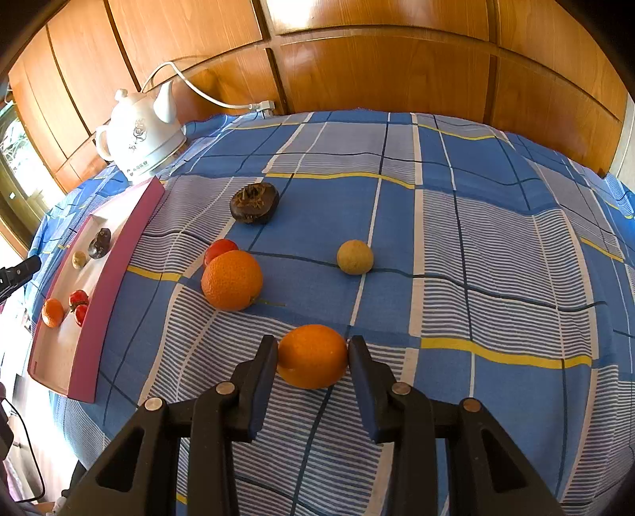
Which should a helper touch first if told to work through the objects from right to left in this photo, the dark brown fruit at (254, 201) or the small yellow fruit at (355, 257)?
the small yellow fruit

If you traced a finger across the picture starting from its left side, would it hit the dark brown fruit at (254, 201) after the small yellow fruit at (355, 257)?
no

